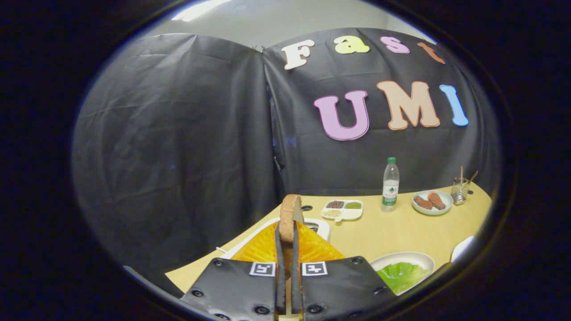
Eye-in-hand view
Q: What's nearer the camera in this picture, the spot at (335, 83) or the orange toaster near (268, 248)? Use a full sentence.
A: Comparing the spot at (335, 83) with the orange toaster near (268, 248), the nearer to the camera is the orange toaster near (268, 248).
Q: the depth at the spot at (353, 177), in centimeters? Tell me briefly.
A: The spot at (353, 177) is at a depth of 80.8 cm.
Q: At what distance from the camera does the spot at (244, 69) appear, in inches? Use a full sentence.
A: Seen from the camera, the spot at (244, 69) lies at a depth of 28.2 in.
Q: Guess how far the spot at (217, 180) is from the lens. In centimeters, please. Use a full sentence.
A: The camera is separated from the spot at (217, 180) by 62.2 cm.
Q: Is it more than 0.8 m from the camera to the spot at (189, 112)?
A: No
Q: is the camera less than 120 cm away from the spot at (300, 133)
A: Yes
